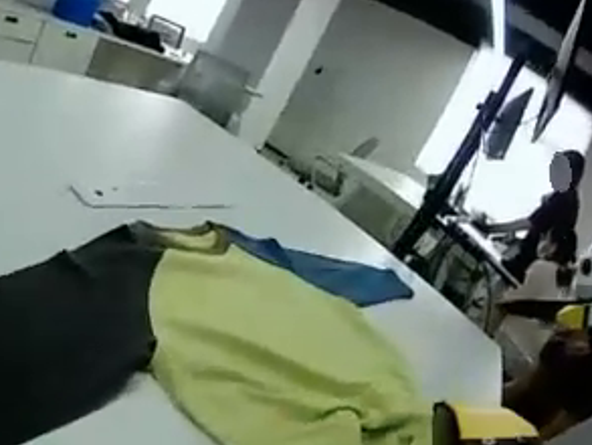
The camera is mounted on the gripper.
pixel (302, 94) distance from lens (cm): 537.2
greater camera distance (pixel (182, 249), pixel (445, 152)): pixel (445, 152)
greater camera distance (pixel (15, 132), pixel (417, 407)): pixel (15, 132)
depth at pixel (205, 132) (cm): 106.9
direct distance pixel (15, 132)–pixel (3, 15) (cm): 181.1
